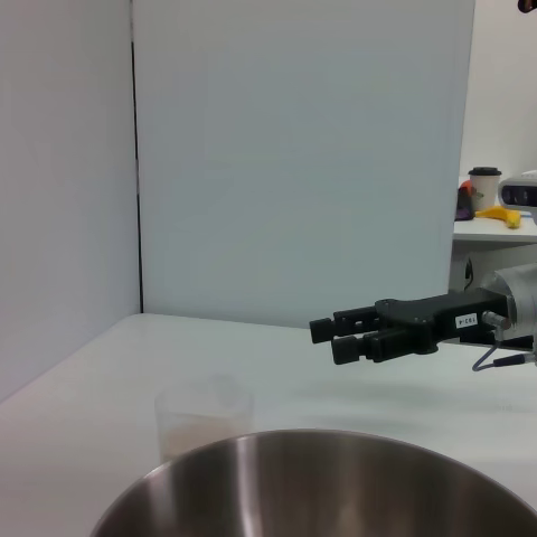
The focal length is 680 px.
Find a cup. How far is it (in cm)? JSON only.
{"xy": [201, 420], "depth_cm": 47.2}
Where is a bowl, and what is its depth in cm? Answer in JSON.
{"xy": [336, 481], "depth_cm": 42.6}
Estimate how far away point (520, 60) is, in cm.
253.9
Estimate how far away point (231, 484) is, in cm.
41.1
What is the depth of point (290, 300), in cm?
88.8
